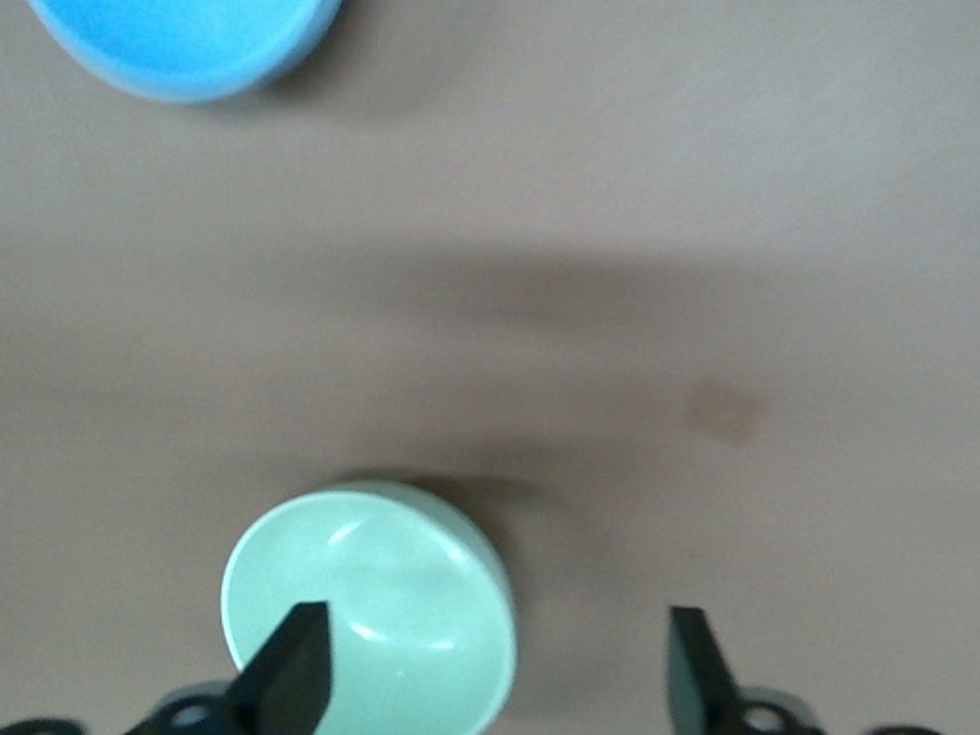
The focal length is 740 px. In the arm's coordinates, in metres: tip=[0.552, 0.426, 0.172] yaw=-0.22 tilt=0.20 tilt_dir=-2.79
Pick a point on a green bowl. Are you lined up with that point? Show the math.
Green bowl: pixel (416, 586)
Where the gripper would land: (589, 415)
Error right in the image ~ -0.081 m
Error up in the image ~ -0.085 m
Image right, in the arm's axes = (cos(yaw), sin(yaw)) = (cos(-0.22), sin(-0.22)) = (0.976, -0.218)
Image up, in the arm's axes = (-sin(yaw), cos(yaw)) = (0.218, 0.976)
Move = error right * image right + error up * image up = -0.081 * (0.976, -0.218) + (-0.085) * (0.218, 0.976) = (-0.098, -0.065) m
Goal = tip + move = (0.552, 0.426) + (-0.098, -0.065) = (0.454, 0.361) m
Distance to move = sqrt((-0.098)**2 + (-0.065)**2) = 0.118 m
Lined up (within 0.02 m)? 0.118 >= 0.02, so no
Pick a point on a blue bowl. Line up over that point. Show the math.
Blue bowl: pixel (182, 4)
Where the gripper would land: (589, 415)
Error right in the image ~ -0.167 m
Error up in the image ~ 0.175 m
Image right, in the arm's axes = (cos(yaw), sin(yaw)) = (cos(-0.22), sin(-0.22)) = (0.976, -0.218)
Image up, in the arm's axes = (-sin(yaw), cos(yaw)) = (0.218, 0.976)
Move = error right * image right + error up * image up = -0.167 * (0.976, -0.218) + 0.175 * (0.218, 0.976) = (-0.125, 0.207) m
Goal = tip + move = (0.552, 0.426) + (-0.125, 0.207) = (0.427, 0.633) m
Distance to move = sqrt((-0.125)**2 + 0.207**2) = 0.242 m
Lined up to begin with (within 0.02 m)? 0.242 >= 0.02, so no
